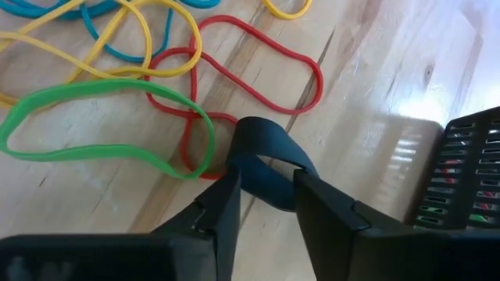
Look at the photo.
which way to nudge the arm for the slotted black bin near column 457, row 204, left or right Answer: Right
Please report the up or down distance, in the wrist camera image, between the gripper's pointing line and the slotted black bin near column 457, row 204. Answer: Down by 3.0cm
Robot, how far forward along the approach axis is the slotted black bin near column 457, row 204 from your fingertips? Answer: 2.7cm
